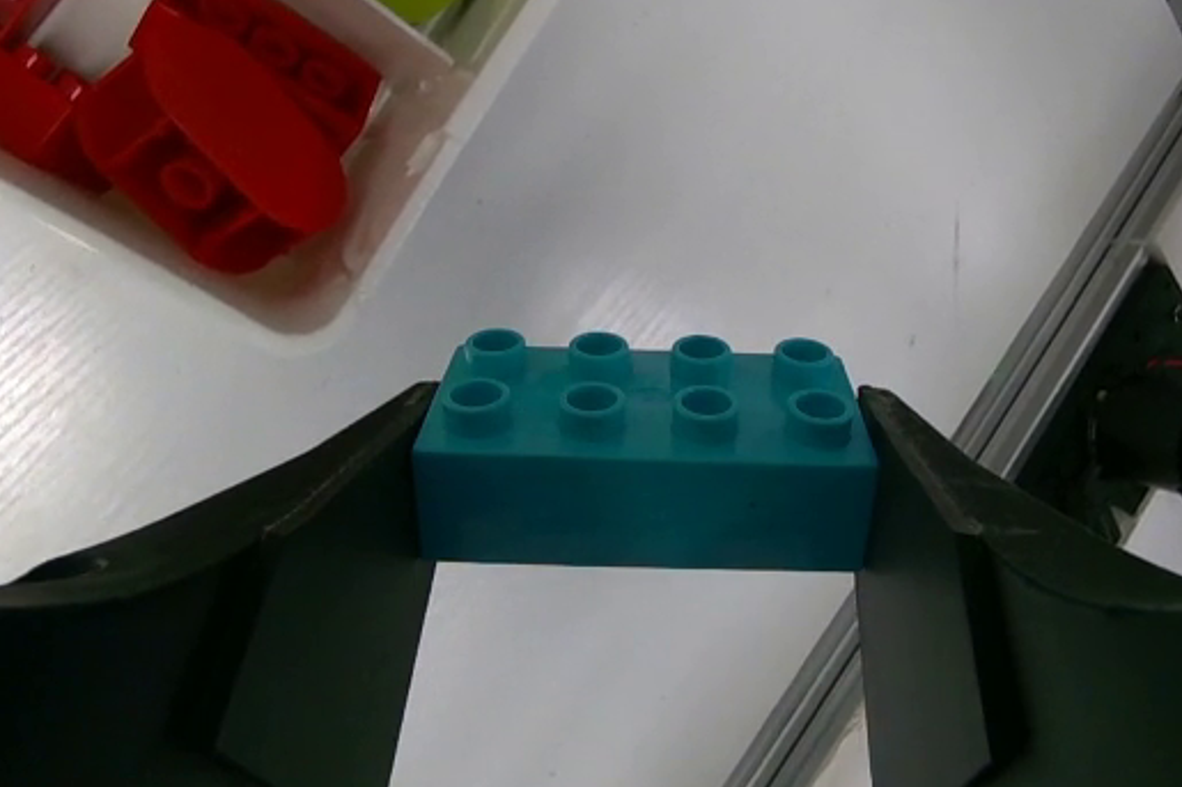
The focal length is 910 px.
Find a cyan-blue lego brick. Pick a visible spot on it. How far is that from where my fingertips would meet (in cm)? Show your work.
Where the fingertips would meet: pixel (633, 410), depth ≈ 14.9 cm
Cyan-blue lego brick: pixel (694, 455), depth ≈ 12.3 cm
Ahead = object depth − fingertip depth = 12.3 − 14.9 = -2.6 cm
Right of the fingertips ≈ 0.9 cm
Down from the fingertips ≈ 0.3 cm
Total distance = √(ahead² + right² + down²) = √((-2.6)² + 0.9² + 0.3²) = 2.8 cm
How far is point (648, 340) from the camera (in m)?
0.38
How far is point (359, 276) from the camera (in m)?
0.23
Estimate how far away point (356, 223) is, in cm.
24.9
